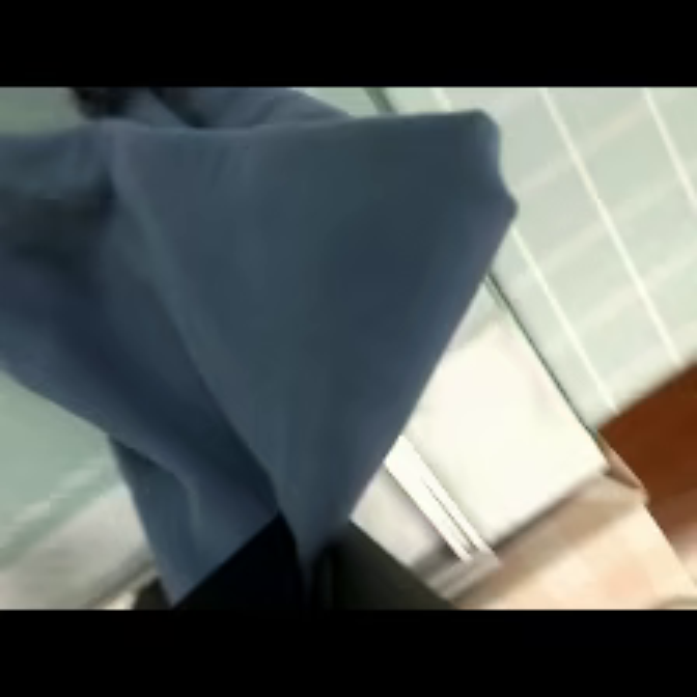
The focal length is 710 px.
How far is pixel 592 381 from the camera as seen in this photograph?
50.1 cm

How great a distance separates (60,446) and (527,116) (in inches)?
13.91

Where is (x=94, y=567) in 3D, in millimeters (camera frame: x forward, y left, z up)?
(479, 139, -121)

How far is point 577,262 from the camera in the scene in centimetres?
47.1

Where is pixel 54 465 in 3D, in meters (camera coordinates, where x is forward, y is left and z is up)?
(0.450, 0.157, -0.049)

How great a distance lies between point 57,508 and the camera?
461 millimetres

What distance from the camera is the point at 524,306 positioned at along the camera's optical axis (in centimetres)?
47.5

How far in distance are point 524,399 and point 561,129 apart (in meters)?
0.177

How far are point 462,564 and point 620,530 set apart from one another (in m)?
0.126

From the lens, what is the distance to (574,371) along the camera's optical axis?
1.628ft

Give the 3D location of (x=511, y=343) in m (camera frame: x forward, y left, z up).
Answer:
(0.482, -0.141, 0.030)

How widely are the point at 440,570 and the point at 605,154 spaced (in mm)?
308

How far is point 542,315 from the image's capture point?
0.479m

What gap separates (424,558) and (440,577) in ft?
0.071

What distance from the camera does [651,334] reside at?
0.497 m

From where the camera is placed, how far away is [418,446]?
0.495m

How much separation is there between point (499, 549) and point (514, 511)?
32mm

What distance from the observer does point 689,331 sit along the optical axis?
501 mm
